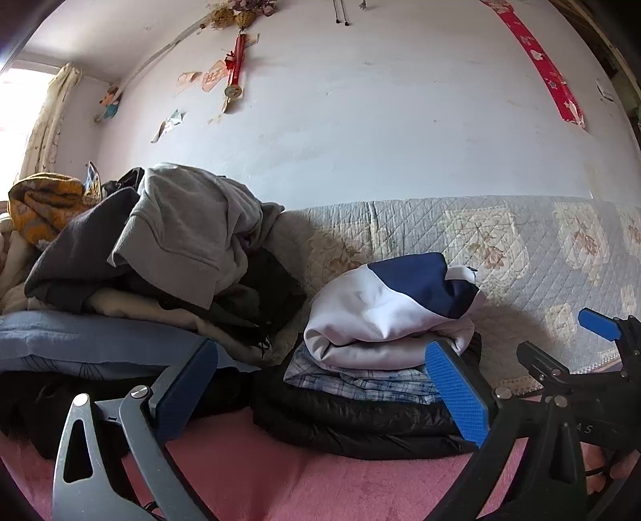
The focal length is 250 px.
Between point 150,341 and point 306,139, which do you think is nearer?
point 150,341

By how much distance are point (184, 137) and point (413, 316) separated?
103.7 centimetres

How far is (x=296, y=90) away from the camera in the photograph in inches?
24.52

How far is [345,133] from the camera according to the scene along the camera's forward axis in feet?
1.900

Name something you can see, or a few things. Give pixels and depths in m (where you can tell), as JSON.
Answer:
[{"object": "blue-grey cloth", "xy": [80, 337]}, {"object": "black quilted jacket", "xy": [353, 421], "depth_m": 0.198}, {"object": "blue plaid shirt", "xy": [361, 383], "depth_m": 0.227}, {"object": "yellow patterned blanket", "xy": [44, 204]}, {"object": "grey sweatshirt", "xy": [180, 233], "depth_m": 0.265}, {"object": "pink bed cover", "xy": [281, 481]}]

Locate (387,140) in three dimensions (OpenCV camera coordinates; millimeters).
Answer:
(174, -323, 542)

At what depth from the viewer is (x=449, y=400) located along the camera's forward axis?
8.5cm

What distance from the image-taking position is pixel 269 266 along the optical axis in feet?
1.712

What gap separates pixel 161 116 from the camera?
855mm

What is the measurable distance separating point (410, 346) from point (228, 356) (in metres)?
0.234

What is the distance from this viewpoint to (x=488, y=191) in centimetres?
45.9

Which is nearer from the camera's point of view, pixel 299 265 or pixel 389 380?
pixel 389 380

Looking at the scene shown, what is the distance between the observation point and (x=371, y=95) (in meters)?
0.547

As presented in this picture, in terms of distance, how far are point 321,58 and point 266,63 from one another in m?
0.223

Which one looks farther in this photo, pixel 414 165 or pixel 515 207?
pixel 414 165

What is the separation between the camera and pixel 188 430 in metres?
0.193

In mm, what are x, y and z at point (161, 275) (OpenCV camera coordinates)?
(-180, 8, 241)

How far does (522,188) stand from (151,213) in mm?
735
